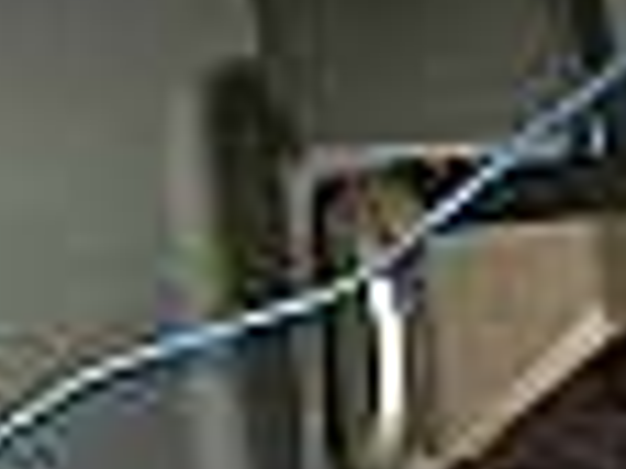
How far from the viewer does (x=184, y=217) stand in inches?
16.78

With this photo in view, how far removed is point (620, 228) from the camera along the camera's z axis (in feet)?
0.97

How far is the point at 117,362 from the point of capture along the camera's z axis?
0.39 metres

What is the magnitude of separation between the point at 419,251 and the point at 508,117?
162mm

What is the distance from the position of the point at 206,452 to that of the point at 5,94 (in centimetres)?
16.6

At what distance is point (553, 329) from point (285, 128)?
14.7 centimetres

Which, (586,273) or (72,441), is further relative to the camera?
(72,441)

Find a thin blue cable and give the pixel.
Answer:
(285, 307)

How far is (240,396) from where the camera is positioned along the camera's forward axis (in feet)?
1.36

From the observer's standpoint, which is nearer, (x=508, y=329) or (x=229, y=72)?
(x=508, y=329)

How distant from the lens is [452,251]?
36.5 centimetres

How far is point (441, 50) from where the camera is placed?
1.665ft

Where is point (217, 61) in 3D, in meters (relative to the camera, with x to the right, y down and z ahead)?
(-0.040, -0.075, 0.433)

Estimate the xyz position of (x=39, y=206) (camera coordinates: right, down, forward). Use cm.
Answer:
(-11.0, -1.2, 41.9)

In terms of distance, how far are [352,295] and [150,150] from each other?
10.6cm

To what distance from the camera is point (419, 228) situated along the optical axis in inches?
13.29

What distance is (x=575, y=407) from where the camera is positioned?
33.0cm
